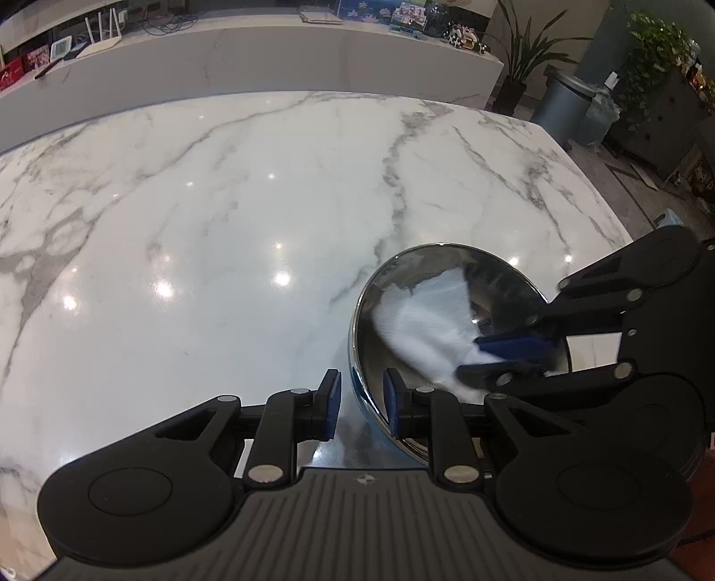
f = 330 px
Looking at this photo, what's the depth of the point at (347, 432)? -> 19.3 cm
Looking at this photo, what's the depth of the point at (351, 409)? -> 20.1 cm
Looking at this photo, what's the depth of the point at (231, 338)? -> 20.8 cm
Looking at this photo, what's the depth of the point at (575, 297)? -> 15.0 cm
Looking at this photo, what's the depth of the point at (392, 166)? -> 34.0 cm
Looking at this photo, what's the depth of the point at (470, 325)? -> 20.4 cm
